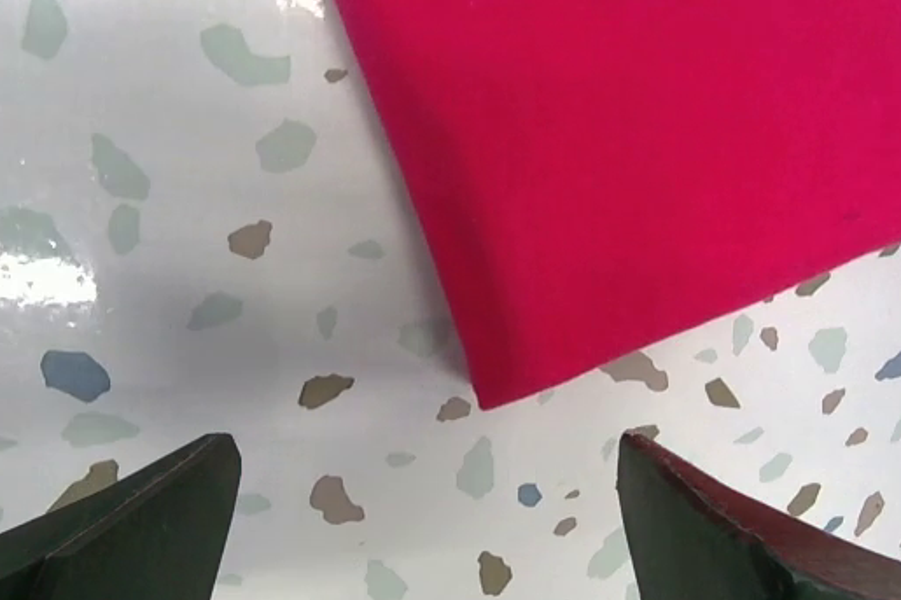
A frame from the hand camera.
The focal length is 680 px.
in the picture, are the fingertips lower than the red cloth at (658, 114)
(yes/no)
Yes.
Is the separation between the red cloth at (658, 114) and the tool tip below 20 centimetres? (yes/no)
Yes.
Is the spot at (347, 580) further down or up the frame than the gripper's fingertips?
Down.
